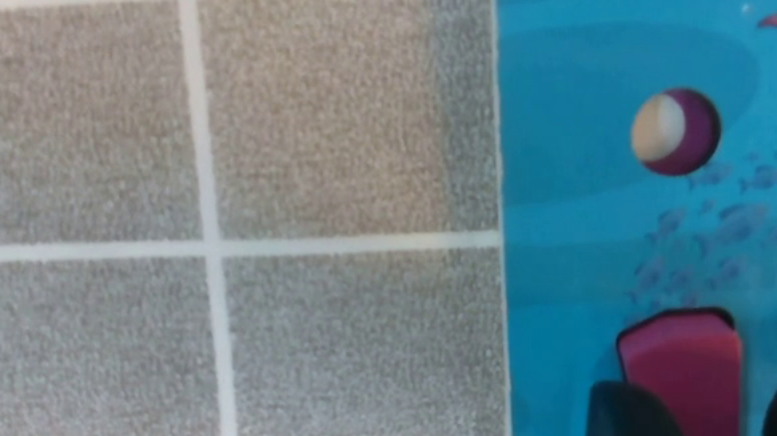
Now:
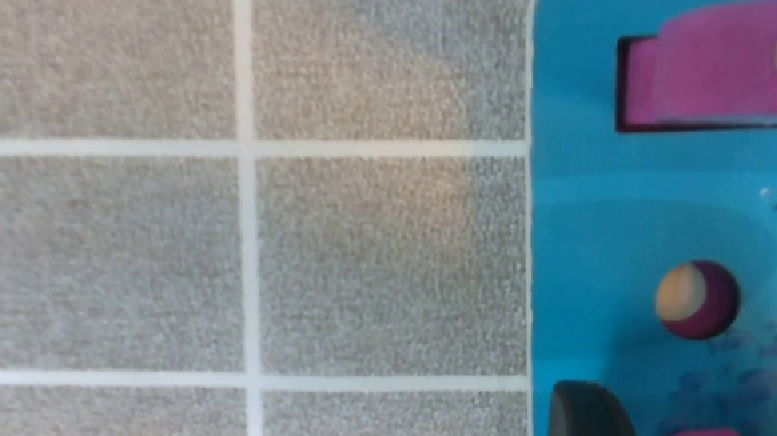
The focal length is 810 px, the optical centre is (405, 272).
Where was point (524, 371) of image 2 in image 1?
[495, 225]
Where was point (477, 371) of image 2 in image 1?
[447, 227]
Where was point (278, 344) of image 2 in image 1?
[236, 207]
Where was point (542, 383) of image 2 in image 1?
[515, 231]
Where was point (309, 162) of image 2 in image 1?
[255, 1]
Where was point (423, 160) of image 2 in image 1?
out of view
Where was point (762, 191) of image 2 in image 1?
[744, 7]
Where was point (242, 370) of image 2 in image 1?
[200, 237]
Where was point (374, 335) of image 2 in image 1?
[337, 192]
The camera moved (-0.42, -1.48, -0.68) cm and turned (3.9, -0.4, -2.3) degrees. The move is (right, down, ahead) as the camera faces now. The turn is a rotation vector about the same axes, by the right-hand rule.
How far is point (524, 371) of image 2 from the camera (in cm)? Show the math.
Same point in image 1: (495, 225)
Lens distortion: small
With the camera's turn undone = (495, 225) rotated by (-3.9, 0.4, 2.3) degrees = (501, 284)
Parallax in y = 284 - 371 = -87 px
Pixels from centre = 284 - 272 = 12 px
Depth = (focal length * move down - pixels from centre * move ahead) / parallax = (810 * (-1.48) - 12 * (-0.68)) / (-87) = (-1198.8 - (-8.16)) / (-87) = -1190.64 / (-87) = 13.7 cm
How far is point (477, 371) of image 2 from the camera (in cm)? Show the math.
Same point in image 1: (447, 227)
Lens distortion: small
With the camera's turn undone = (447, 227) rotated by (-3.9, 0.4, 2.3) degrees = (453, 284)
Parallax in y = 284 - 371 = -87 px
Pixels from centre = 284 - 272 = 12 px
Depth = (focal length * move down - pixels from centre * move ahead) / parallax = (810 * (-1.48) - 12 * (-0.68)) / (-87) = (-1198.8 - (-8.16)) / (-87) = -1190.64 / (-87) = 13.7 cm
